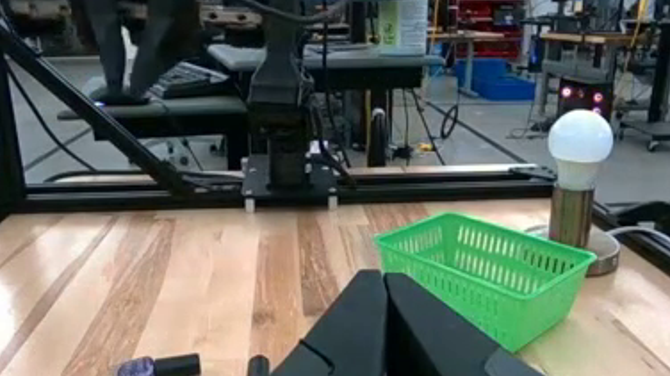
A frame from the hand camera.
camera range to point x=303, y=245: 626 millimeters.
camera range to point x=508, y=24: 4954 millimeters.
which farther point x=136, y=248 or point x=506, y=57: Point x=506, y=57.
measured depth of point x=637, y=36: 3784 millimeters.
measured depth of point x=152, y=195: 746 millimeters.
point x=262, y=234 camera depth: 660 millimeters.
